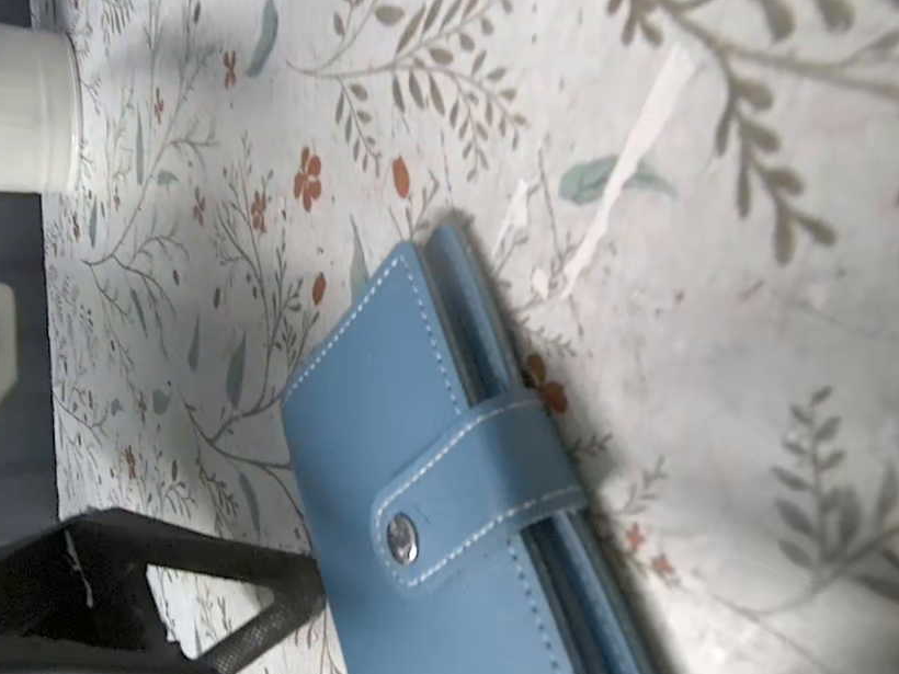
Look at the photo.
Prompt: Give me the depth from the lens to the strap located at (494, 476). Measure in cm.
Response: 12.6 centimetres

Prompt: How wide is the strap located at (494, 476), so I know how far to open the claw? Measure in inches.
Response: 0.8 inches

